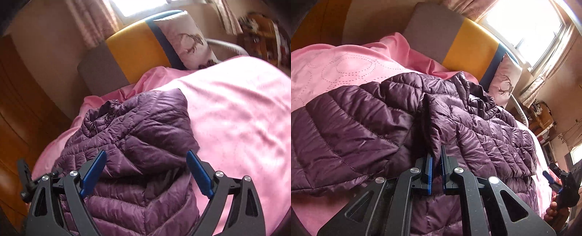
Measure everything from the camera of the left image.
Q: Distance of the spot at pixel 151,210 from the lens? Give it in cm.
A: 12.7
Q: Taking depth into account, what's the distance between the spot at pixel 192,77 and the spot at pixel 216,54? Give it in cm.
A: 72.1
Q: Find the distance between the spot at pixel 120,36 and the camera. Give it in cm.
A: 72.3
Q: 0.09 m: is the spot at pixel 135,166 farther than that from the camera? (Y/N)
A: Y.
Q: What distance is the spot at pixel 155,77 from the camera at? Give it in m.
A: 0.755
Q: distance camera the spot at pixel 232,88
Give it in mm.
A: 218
